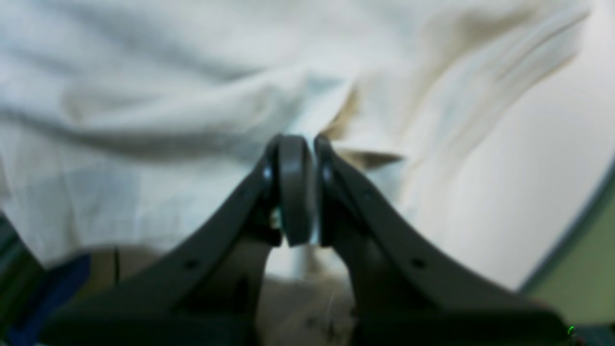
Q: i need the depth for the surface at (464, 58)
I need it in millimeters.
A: Depth: 125 millimeters.
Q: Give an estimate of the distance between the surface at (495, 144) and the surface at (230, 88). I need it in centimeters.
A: approx 15.8 centimeters
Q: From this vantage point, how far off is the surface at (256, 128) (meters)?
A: Approximately 0.116 meters.
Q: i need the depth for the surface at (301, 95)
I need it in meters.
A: It's about 0.116 meters away.
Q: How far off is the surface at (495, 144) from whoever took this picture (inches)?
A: It's roughly 6.4 inches from the lens.
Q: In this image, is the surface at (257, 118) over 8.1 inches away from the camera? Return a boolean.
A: false
